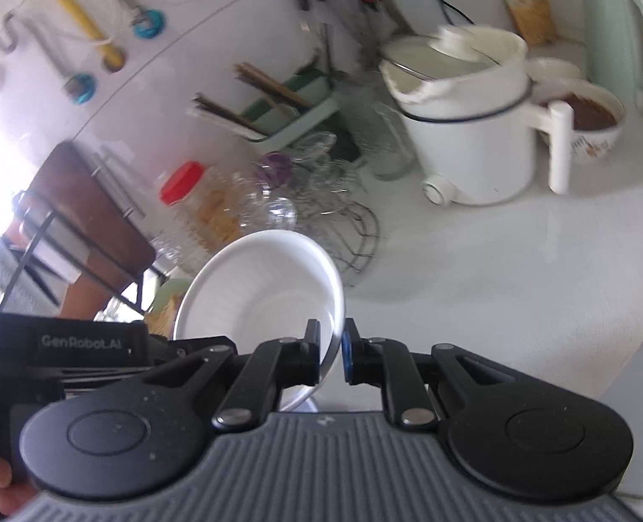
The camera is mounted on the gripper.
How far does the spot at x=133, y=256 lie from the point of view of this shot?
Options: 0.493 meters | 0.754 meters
0.493 meters
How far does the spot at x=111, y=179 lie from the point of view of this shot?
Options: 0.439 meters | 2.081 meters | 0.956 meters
0.439 meters
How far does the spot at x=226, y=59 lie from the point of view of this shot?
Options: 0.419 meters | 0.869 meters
0.419 meters
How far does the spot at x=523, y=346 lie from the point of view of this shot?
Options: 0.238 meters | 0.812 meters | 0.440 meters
0.238 meters
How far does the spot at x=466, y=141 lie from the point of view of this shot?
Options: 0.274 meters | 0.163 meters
0.274 meters
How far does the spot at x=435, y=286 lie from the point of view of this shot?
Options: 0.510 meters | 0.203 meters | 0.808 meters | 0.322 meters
0.322 meters
